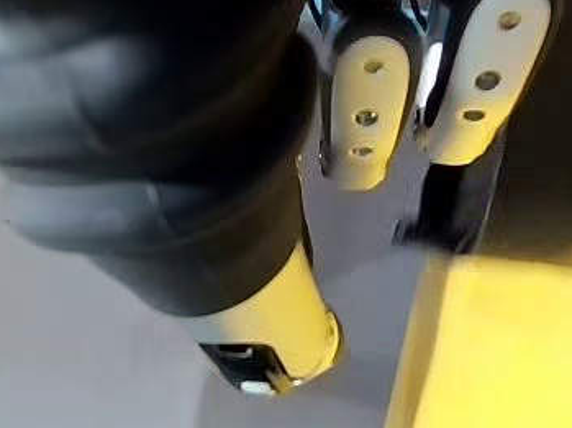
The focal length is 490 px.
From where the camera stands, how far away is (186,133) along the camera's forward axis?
0.062m

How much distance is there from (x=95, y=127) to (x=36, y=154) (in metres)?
0.010

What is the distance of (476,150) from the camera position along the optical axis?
0.113 metres

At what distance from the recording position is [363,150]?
114 millimetres

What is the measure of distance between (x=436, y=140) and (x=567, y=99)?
0.052 metres

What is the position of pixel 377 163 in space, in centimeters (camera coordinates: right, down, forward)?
(2.3, -1.2, 11.9)

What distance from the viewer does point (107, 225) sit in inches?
2.90

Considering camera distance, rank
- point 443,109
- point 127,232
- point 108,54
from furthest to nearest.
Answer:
point 443,109
point 127,232
point 108,54

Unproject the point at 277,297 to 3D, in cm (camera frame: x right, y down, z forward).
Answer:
(-0.1, 1.6, 9.6)

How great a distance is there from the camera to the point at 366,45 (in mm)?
87

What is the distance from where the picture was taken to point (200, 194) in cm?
7.0

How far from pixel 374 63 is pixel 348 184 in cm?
4.2

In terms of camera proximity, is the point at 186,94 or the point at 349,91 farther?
the point at 349,91

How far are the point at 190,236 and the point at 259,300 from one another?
0.024m

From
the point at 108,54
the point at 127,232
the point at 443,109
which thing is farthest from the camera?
the point at 443,109

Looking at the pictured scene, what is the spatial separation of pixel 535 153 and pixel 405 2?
77mm

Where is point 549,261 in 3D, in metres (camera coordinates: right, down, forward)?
(0.091, 0.016, 0.165)

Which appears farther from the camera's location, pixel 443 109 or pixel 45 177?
pixel 443 109

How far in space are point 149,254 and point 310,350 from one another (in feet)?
0.170

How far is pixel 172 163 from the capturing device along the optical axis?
0.218ft

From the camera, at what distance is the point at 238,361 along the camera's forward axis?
108mm

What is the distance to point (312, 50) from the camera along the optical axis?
75mm

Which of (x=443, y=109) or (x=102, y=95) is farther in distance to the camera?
(x=443, y=109)
